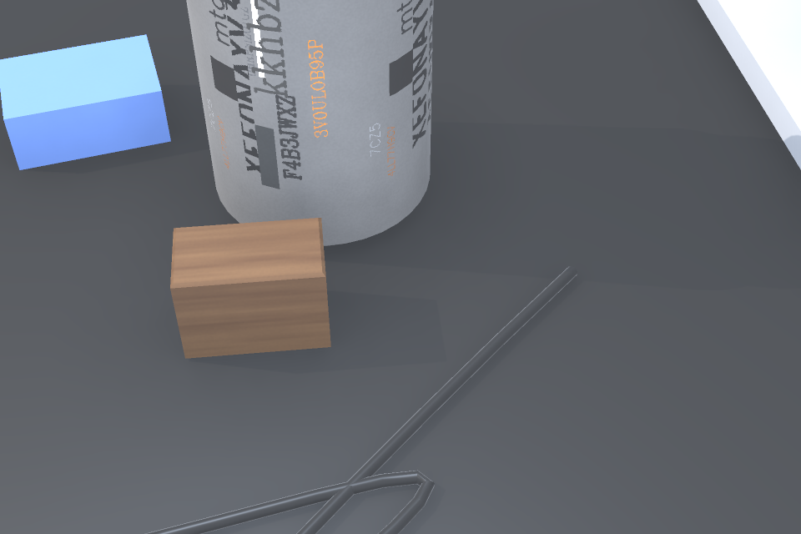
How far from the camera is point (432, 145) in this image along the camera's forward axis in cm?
39.0

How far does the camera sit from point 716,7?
0.435 meters

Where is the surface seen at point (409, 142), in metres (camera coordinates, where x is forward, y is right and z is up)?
(0.336, 0.003, 0.037)

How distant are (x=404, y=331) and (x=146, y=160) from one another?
0.116 meters

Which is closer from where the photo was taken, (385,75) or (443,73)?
(385,75)

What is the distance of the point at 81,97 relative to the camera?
0.374 meters

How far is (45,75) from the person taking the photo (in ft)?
1.255

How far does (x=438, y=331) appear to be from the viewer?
33.1 cm

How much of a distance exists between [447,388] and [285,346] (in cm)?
4.8

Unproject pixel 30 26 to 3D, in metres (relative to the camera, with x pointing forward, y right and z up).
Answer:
(0.441, -0.143, 0.093)

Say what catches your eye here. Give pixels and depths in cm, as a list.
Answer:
- block (250,287): 30.5 cm

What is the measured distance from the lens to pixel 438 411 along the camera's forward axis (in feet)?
1.018

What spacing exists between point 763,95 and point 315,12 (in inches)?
7.42

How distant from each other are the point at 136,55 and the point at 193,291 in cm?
12.3

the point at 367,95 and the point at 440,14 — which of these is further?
the point at 440,14

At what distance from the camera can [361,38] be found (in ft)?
0.977

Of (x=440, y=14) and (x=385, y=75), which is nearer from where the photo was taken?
(x=385, y=75)

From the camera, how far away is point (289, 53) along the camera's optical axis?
0.975 ft
